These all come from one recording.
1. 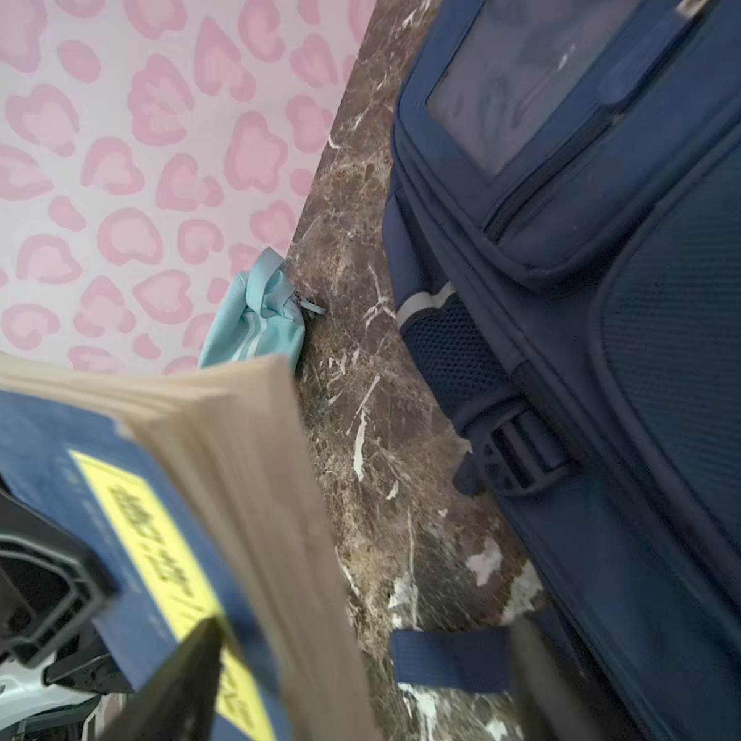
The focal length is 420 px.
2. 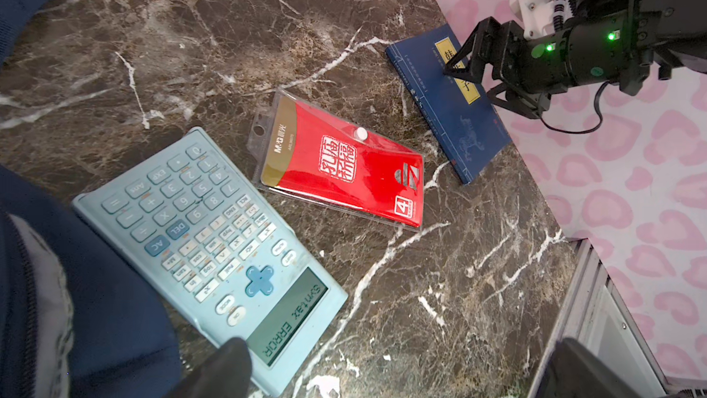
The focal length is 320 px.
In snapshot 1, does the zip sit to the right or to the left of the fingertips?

Right.

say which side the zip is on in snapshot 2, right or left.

Left.

